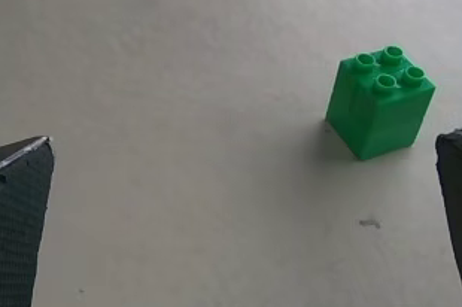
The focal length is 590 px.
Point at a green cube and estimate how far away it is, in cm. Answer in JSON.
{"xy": [382, 94], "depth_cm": 24.4}
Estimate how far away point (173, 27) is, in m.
0.328
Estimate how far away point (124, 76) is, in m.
0.297
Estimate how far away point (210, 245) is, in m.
0.229
